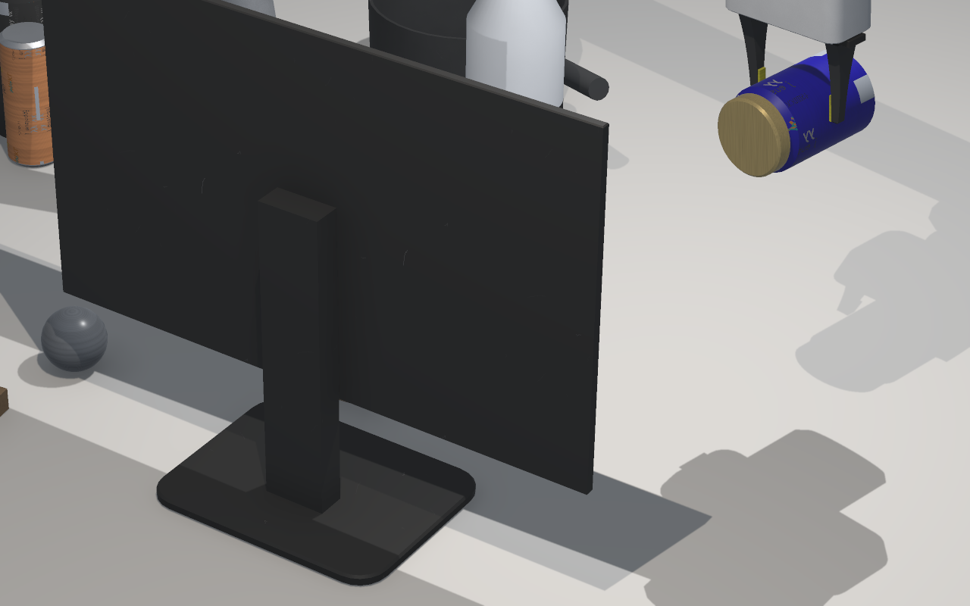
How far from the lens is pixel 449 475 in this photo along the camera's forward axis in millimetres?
2295

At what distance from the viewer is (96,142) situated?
223.8cm

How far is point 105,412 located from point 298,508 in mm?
225

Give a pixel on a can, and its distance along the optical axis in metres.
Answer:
(26, 95), 2.683 metres

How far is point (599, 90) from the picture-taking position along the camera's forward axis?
2598 millimetres

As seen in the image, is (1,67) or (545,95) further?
(1,67)

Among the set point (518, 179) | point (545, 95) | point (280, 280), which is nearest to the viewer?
point (518, 179)

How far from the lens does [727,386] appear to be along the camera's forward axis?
2429 millimetres

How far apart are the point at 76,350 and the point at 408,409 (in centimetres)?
36.3

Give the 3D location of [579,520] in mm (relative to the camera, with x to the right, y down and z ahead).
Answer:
(76, 174, 2262)

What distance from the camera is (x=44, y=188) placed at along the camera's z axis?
8.842 ft

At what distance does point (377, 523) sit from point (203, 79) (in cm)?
37.9

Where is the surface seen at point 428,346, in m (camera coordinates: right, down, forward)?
(-0.043, 0.033, 2.136)

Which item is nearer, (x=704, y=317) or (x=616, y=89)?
(x=704, y=317)

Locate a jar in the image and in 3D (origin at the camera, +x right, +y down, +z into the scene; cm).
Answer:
[791, 117], at (23.4, -14.2, 216.0)

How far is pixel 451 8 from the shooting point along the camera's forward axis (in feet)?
9.58

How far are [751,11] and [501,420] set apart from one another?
369mm

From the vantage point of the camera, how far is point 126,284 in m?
2.29

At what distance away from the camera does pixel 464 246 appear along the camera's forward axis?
2069 mm
